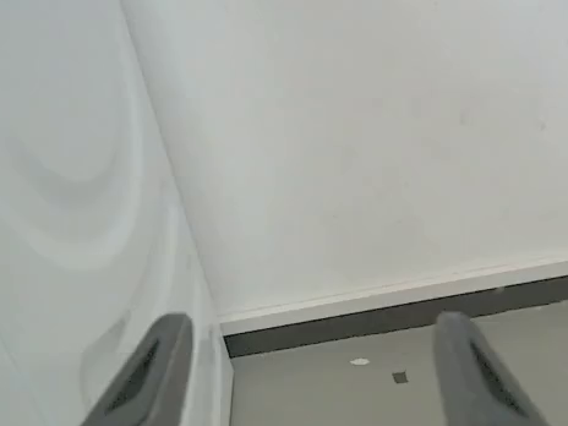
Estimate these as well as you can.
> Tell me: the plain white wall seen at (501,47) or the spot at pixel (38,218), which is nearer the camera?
spot at pixel (38,218)
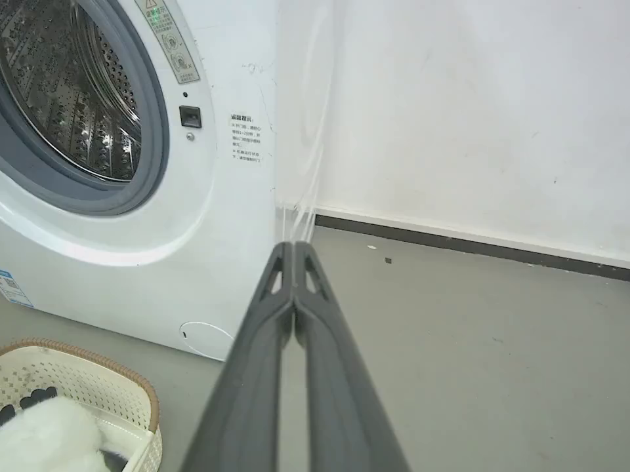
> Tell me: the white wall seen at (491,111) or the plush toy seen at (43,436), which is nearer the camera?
plush toy
